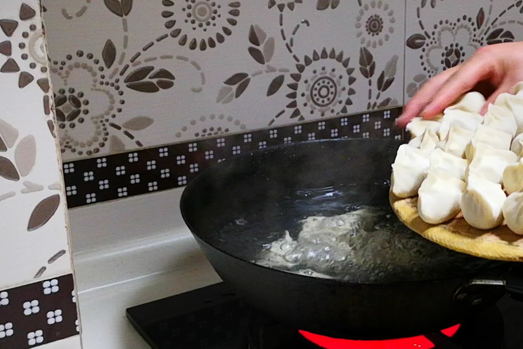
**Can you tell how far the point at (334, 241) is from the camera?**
0.994 meters or so.

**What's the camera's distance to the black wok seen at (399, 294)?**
That's 0.814 meters.

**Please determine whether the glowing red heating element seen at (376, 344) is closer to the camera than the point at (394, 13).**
Yes.

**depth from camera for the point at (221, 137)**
Its depth is about 1.133 meters.

